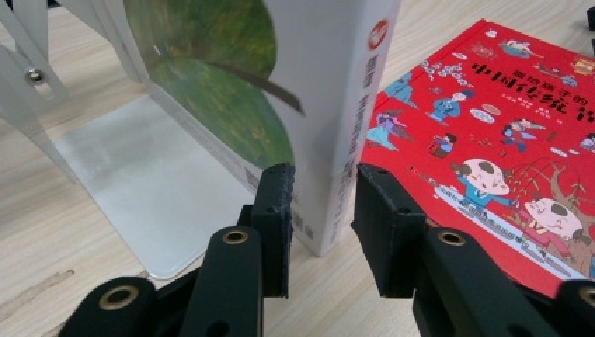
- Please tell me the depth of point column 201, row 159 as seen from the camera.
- Around 19.4 cm
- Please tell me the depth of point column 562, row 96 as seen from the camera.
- Around 23.0 cm
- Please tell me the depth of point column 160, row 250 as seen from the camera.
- Around 15.6 cm
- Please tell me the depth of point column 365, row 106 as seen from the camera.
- Around 7.9 cm
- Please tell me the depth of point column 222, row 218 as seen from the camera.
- Around 16.9 cm
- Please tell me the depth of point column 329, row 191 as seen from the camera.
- Around 9.8 cm
